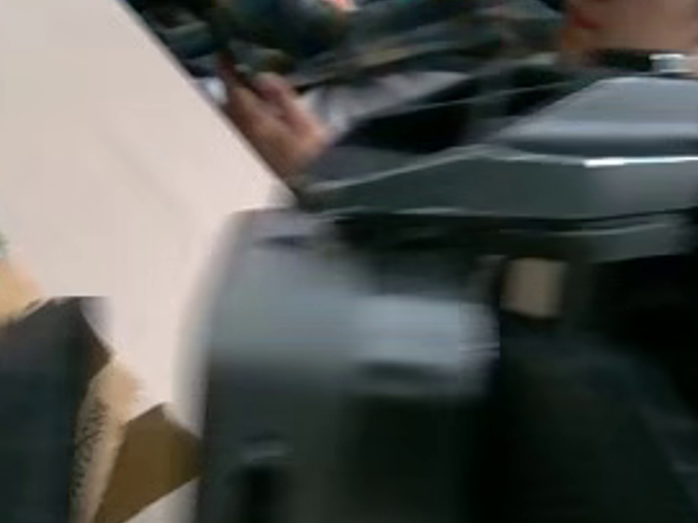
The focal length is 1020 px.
Q1. Which one is farther, camera-wise: the spot at 137,42 or the spot at 372,266?
A1. spot at 137,42

Q2. Quick check: how far is the spot at 372,266 from the spot at 678,426? In inches, please.
A2. 1.4

Q3. Less than 6 inches between the lens and the spot at 269,480? True or false?
A3. True

Q4. the spot at 264,104 further than 20 inches from cam
True or false?
A4. True

Q5. From the camera, how far is the spot at 307,444? In inches, please.
A5. 3.5

